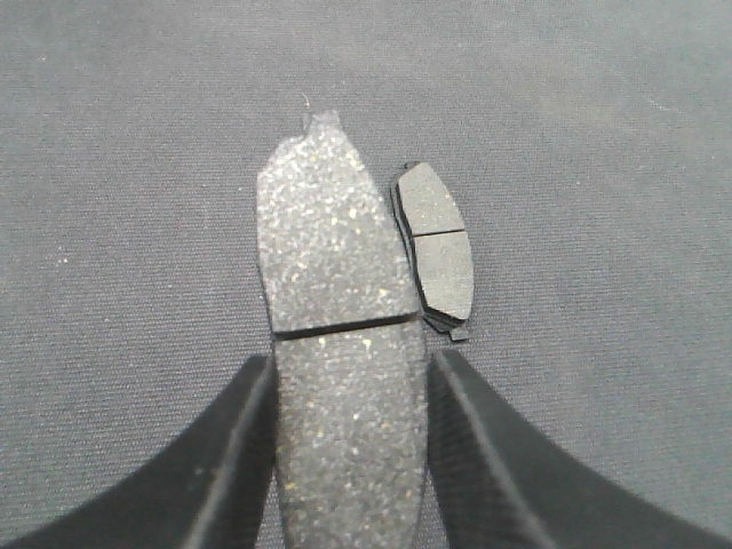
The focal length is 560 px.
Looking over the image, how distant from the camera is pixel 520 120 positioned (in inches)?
15.19

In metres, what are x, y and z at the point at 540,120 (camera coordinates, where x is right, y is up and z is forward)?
(0.129, 0.092, 0.388)

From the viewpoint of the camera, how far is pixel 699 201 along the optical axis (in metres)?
0.372

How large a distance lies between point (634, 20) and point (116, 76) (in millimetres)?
389

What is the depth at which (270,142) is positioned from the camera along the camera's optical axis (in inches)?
14.01

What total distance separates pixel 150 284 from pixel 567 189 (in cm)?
26.3

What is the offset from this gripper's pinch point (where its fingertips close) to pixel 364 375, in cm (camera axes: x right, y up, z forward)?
(0.2, 0.4, 0.1)

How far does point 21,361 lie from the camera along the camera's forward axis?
0.281 metres

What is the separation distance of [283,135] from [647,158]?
0.808 ft

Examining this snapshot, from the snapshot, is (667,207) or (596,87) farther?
(596,87)

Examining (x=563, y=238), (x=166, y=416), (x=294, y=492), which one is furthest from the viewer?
(x=563, y=238)

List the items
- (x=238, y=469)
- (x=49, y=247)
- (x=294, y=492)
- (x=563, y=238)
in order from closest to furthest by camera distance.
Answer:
(x=238, y=469), (x=294, y=492), (x=49, y=247), (x=563, y=238)

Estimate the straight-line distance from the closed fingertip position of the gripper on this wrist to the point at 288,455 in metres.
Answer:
0.018

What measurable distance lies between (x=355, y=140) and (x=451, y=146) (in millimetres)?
64

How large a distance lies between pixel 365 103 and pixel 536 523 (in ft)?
1.122

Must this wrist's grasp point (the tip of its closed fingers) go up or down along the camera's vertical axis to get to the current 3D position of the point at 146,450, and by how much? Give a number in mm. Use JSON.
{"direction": "down", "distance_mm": 64}

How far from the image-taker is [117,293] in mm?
302

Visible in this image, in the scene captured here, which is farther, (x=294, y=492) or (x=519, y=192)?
(x=519, y=192)

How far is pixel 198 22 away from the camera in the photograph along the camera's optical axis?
0.392 m

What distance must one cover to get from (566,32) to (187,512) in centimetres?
45.3

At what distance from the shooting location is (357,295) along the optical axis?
126 mm

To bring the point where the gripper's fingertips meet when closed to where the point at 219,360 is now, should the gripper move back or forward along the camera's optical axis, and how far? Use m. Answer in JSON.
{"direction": "forward", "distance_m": 0.173}

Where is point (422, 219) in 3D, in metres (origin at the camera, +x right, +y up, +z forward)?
(0.041, 0.021, 0.329)

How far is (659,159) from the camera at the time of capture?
0.384m

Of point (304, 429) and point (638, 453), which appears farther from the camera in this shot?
point (638, 453)

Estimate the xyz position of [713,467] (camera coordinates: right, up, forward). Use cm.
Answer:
(19.1, -11.3, 30.0)

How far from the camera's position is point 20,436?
26.7cm
